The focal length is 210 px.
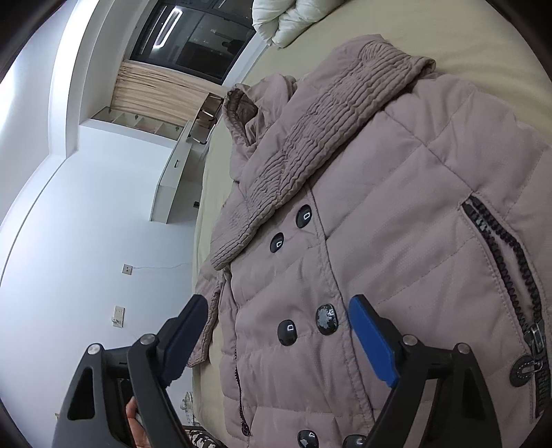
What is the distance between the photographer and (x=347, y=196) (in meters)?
0.177

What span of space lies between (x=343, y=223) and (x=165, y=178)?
1.927 metres

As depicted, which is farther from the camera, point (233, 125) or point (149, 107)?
point (149, 107)

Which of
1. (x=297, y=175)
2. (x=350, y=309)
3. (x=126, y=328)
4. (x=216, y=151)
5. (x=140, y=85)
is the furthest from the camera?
(x=140, y=85)

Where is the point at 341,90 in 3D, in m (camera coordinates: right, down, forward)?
(0.071, -0.166, 0.184)

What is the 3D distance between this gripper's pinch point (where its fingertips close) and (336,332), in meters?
0.060

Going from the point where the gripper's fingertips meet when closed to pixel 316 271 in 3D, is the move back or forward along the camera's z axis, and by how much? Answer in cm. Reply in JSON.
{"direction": "forward", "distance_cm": 5.7}

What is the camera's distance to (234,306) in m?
0.326

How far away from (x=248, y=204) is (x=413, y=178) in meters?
0.248

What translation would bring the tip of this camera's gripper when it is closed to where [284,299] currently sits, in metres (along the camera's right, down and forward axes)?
(0.007, 0.025, 0.083)

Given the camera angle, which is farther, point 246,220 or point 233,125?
point 233,125

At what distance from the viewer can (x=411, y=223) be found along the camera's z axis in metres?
0.119

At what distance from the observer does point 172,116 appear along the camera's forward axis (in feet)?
7.904

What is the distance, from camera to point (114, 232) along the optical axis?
1.587 metres

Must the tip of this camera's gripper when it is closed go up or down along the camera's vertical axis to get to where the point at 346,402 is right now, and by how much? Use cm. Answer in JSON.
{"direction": "down", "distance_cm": 8.5}

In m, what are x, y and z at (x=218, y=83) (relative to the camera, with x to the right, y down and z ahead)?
(-0.825, -2.217, 2.319)

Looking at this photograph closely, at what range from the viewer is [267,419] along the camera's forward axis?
187mm

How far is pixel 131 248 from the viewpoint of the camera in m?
1.627

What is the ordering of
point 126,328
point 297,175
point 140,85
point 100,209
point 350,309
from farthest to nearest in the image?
1. point 140,85
2. point 100,209
3. point 126,328
4. point 297,175
5. point 350,309

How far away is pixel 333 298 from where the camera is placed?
16.2cm

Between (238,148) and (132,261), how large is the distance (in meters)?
1.697

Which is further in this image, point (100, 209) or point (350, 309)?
point (100, 209)

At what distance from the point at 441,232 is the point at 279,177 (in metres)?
0.213

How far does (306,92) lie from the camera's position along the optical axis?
0.243 m

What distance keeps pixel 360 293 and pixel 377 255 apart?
0.097 feet

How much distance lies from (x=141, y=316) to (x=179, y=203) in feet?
4.365

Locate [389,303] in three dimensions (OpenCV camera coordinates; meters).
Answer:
(0.073, 0.041, 0.120)
